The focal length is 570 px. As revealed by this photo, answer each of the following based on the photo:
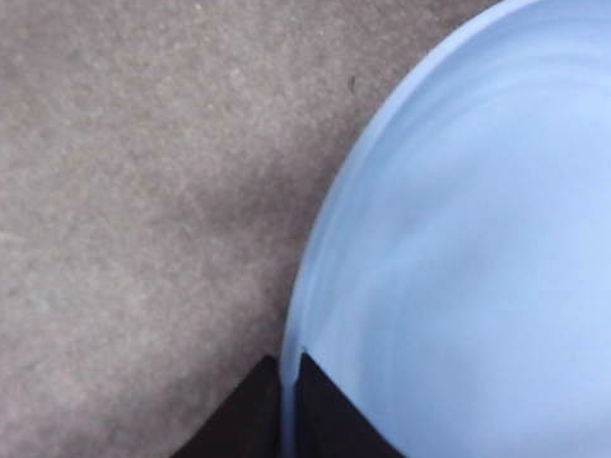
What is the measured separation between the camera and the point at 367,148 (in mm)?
143

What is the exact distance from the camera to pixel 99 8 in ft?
0.472

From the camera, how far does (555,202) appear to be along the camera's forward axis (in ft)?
0.578

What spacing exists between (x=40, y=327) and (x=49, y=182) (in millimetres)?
36

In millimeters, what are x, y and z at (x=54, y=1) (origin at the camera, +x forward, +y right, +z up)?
(141, -62, 56)

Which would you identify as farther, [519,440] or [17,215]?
[519,440]

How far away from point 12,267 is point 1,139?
0.102 feet

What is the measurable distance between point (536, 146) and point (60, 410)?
148mm

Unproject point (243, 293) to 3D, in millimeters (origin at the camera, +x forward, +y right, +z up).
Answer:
(150, -16, -17)

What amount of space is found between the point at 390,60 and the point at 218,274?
77mm

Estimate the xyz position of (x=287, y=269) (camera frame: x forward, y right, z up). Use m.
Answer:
(0.154, -0.005, -0.011)

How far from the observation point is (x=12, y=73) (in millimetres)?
138

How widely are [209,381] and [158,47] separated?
8.7 cm

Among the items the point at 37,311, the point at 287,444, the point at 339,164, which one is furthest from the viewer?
the point at 339,164

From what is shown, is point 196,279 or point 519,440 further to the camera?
point 519,440

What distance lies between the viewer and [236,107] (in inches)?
5.96

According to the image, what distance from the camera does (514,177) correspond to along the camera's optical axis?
0.560ft

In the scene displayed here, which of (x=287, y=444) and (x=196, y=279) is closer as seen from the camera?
(x=287, y=444)

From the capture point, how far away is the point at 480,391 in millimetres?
176

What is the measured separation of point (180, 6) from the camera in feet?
0.489

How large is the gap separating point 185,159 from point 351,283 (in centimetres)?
5.5

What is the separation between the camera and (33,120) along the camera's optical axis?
13.9 cm

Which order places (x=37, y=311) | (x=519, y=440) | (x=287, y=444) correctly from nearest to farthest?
(x=287, y=444) < (x=37, y=311) < (x=519, y=440)
